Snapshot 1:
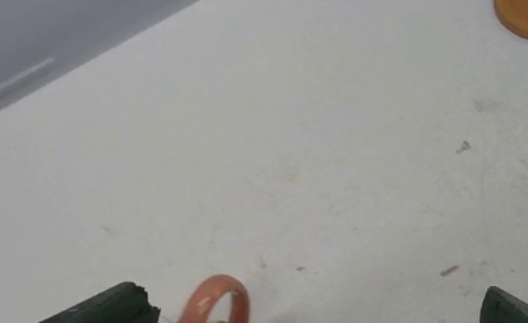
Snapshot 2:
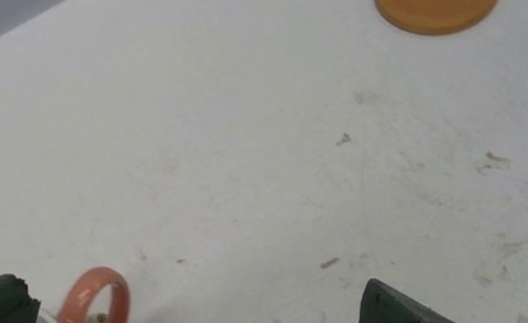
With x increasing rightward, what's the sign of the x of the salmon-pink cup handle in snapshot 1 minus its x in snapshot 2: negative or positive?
positive
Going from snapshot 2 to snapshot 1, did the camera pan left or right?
left
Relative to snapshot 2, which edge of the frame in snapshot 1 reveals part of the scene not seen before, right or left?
left
